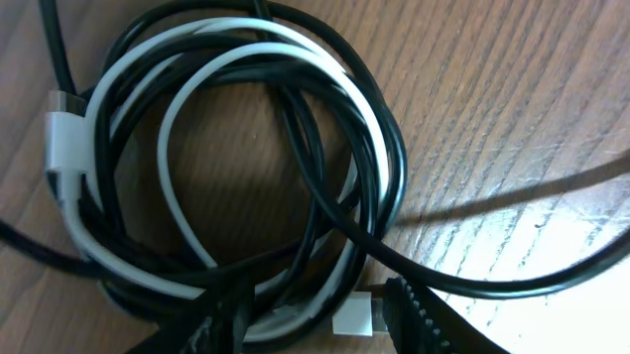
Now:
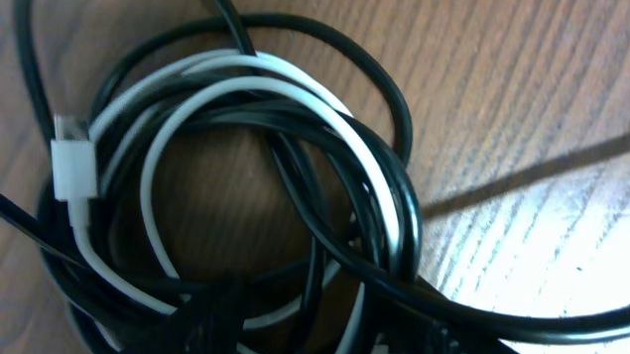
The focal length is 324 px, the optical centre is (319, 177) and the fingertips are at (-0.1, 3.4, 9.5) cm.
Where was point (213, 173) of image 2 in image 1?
[221, 135]
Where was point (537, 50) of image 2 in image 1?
[511, 35]
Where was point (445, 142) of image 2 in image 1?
[429, 113]
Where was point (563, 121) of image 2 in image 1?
[529, 98]
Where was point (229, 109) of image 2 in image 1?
[244, 67]
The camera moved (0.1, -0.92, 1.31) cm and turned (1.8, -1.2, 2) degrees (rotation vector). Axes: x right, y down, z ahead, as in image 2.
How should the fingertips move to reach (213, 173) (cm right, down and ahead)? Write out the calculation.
Match in image 1: (221, 135)
Lens distortion: small
Without the rotation = (221, 135) rotated by (-1.8, 1.2, -2) degrees = (227, 149)
Parallax in y = 149 − 173 = -24 px
Pixels from centre = 149 − 177 = -28 px
Depth = (focal length × move down − pixels from centre × move ahead) ÷ parallax = (324 × (-0.92) − (-28) × 1.31) ÷ (-24) = (-298.08 − (-36.68)) ÷ (-24) = -261.4 ÷ (-24) = 10.9 cm
Right of the camera = (x − centre x) × depth ÷ focal length = (213 − 319) × 10.9 ÷ 324 = -3.6 cm
Down from the camera = (y − centre y) × depth ÷ focal length = (173 − 177) × 10.9 ÷ 324 = -0.1 cm
Offset = (right, down, depth) − fingertips = (-3.6, -0.1, 10.9) − (-0.1, 3.4, 9.5) = (-3.5, -3.5, 1.4) cm
Between the fingers? no
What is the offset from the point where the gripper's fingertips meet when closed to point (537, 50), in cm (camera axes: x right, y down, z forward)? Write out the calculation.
Match in image 1: (511, 35)
Lens distortion: small
Without the rotation = (511, 35) rotated by (-1.8, 1.2, -2) degrees = (513, 39)
Parallax in x = 513 − 537 = -24 px
Pixels from centre = 513 − 319 = 194 px
Depth = (focal length × move right − pixels from centre × move ahead) ÷ parallax = (324 × 0.1 − 194 × 1.31) ÷ (-24) = (32.4 − 254.14) ÷ (-24) = -221.74 ÷ (-24) = 9.2 cm
Right of the camera = (x − centre x) × depth ÷ focal length = (537 − 319) × 9.2 ÷ 324 = 6.2 cm
Down from the camera = (y − centre y) × depth ÷ focal length = (50 − 177) × 9.2 ÷ 324 = -3.6 cm
Offset = (right, down, depth) − fingertips = (6.2, -3.6, 9.2) − (-0.1, 3.4, 9.5) = (6.3, -7.0, -0.3) cm
Between the fingers? no
